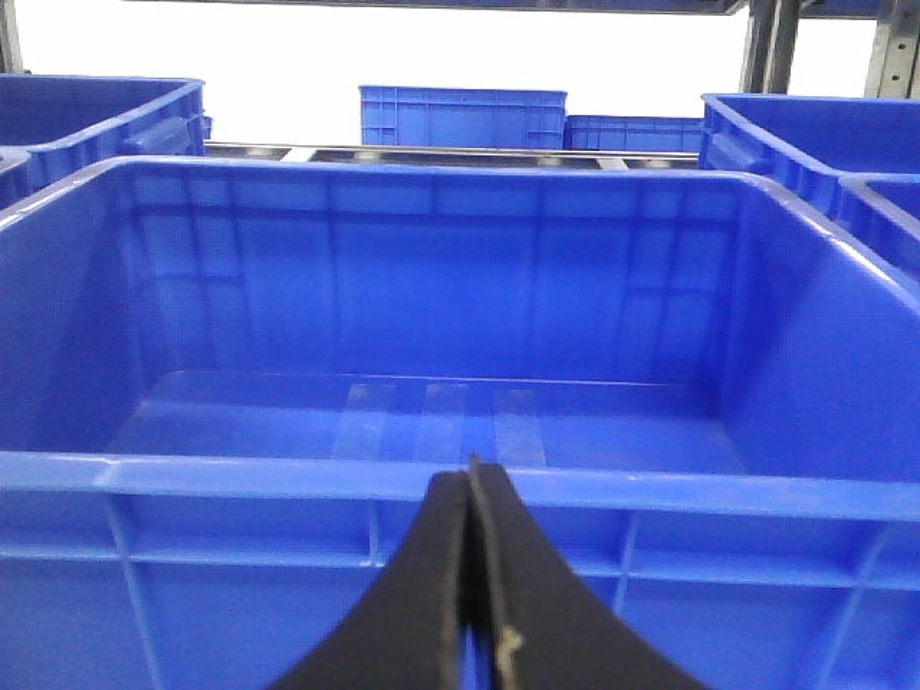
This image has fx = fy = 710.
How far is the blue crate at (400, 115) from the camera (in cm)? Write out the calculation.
Actual size ≈ 37.8 cm
Edges: (363, 115), (564, 121)
Size in pixels = √((564 − 363)² + (121 − 115)²) = 201 px
Depth = focal length × actual size ÷ size in pixels = 710 × 37.8 ÷ 201 = 133.5 cm
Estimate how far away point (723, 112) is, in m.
0.680
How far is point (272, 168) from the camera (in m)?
0.458
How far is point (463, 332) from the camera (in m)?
0.509
